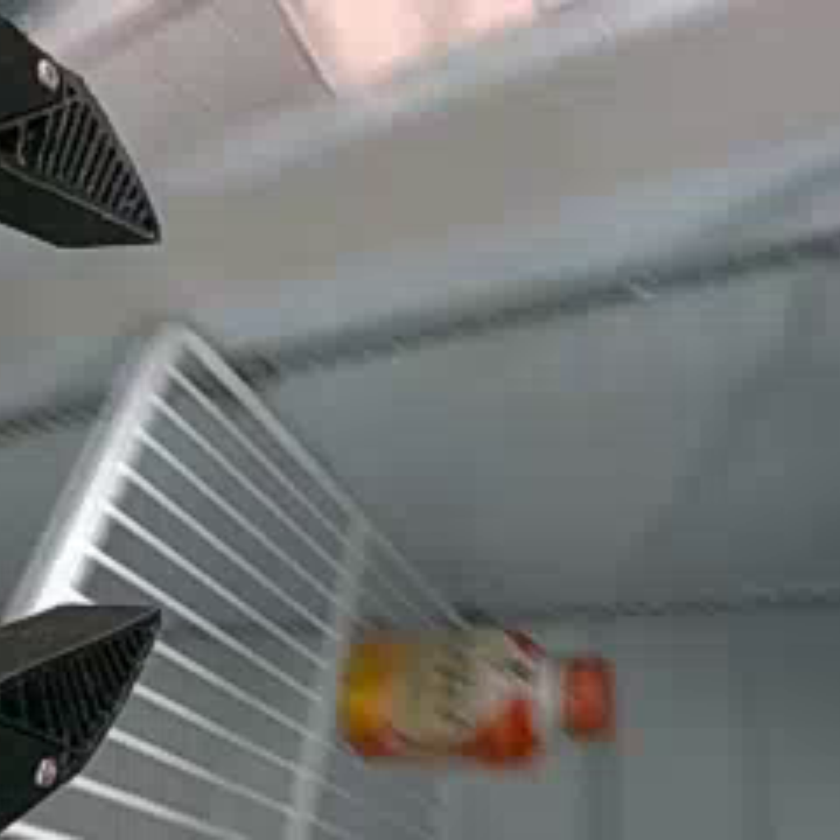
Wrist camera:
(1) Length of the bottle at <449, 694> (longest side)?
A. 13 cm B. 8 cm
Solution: A. 13 cm
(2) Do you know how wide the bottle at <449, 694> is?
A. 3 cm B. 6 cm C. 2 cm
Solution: B. 6 cm
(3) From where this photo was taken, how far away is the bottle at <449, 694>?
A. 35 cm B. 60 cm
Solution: A. 35 cm
